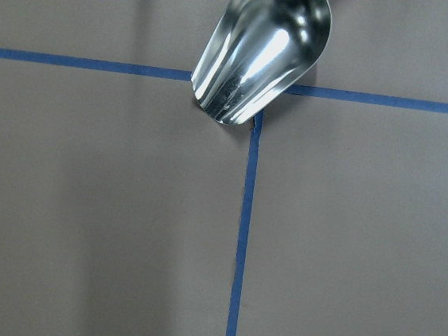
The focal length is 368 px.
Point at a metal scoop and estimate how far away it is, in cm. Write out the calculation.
Location: (262, 55)
Endpoints: (215, 30), (301, 76)
Apparent span = √((301 - 215)² + (76 - 30)²) = 98 px
Physical span ≈ 9.1 cm
Depth = focal length · physical span / apparent span = 368 · 9.1 / 98 = 34.2 cm
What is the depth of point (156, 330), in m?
0.374
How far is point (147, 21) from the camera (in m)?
0.372
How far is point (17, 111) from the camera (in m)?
0.373
